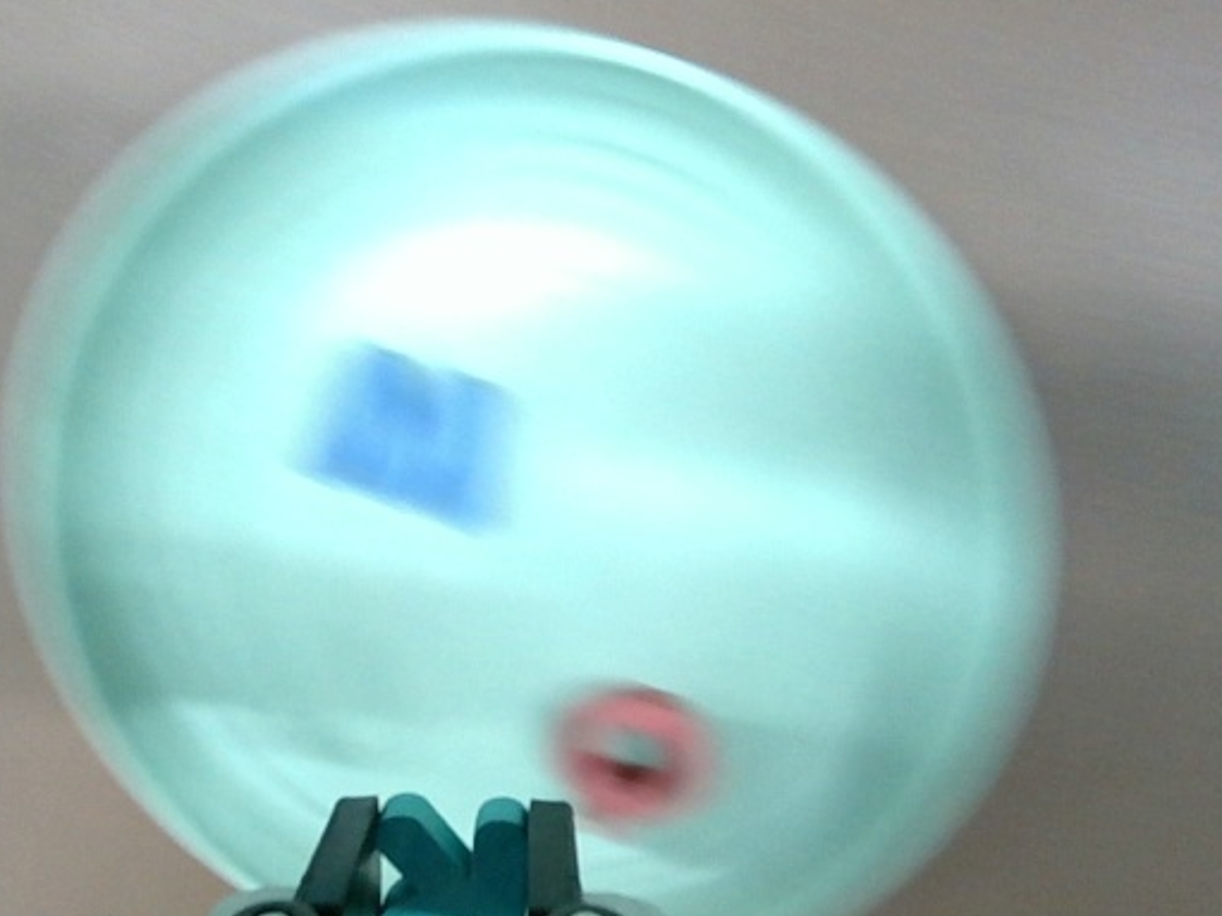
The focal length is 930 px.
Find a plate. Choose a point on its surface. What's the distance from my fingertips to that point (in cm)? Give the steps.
Where the fingertips would meet: at (451, 882), depth ≈ 16.4 cm
Plate: at (768, 379), depth ≈ 18.1 cm
Ahead = object depth - fingertip depth = 18.1 - 16.4 = 1.7 cm
Right of the fingertips ≈ 6.1 cm
Down from the fingertips ≈ -9.2 cm
Distance = sqrt(ahead^2 + right^2 + down^2) = sqrt(1.7^2 + 6.1^2 + (-9.2)^2) = 11.2 cm
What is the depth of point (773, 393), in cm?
18.2
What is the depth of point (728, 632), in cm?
20.0
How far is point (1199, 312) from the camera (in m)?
0.17
